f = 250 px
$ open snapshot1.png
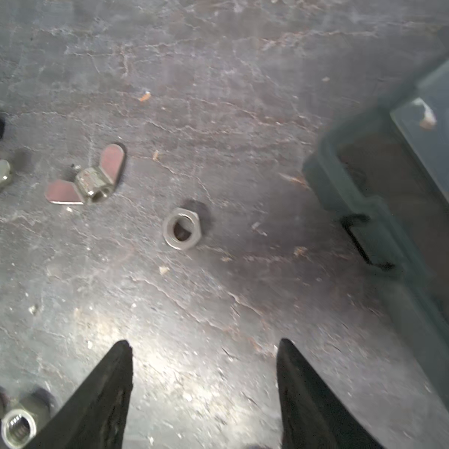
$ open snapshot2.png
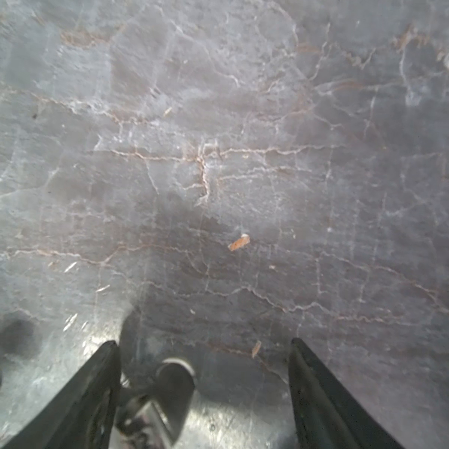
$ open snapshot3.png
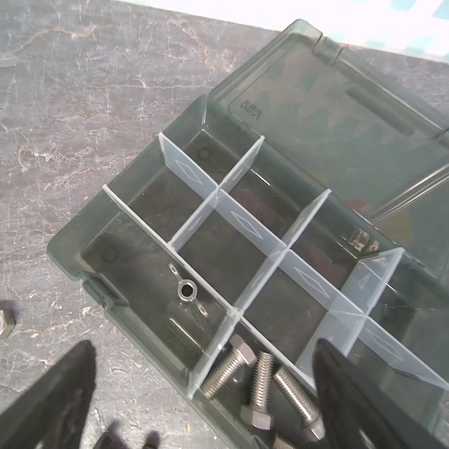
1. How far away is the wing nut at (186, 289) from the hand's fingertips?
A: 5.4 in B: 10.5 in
A
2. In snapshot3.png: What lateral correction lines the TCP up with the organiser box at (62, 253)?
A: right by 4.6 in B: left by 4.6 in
B
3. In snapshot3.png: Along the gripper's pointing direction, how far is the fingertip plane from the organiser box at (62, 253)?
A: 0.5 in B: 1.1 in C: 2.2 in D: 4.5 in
D
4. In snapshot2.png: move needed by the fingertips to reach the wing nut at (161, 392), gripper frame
left by 0.6 in, down by 0.4 in, back by 0.2 in
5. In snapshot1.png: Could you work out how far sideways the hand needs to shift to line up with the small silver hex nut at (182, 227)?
left by 0.5 in
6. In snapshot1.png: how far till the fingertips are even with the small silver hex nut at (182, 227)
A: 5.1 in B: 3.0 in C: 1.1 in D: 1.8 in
B
